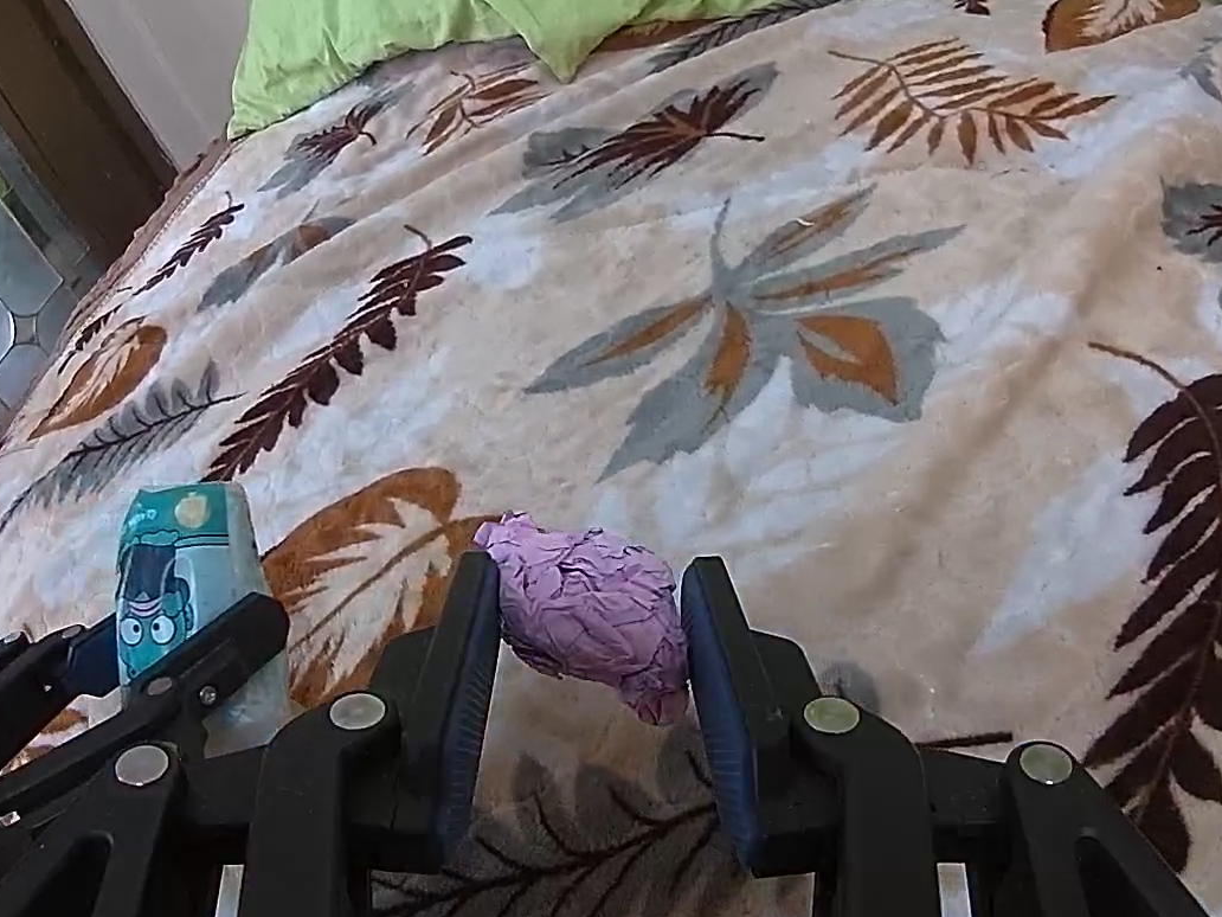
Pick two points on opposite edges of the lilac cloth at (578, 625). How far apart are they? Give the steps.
Real size: about 2.6 cm
Endpoints: (555, 676), (619, 536)
Size in pixels = sqrt((619 - 555)^2 + (676 - 536)^2) = 154 px
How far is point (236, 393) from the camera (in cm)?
37.8
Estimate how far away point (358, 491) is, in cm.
28.4
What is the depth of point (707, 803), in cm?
15.3
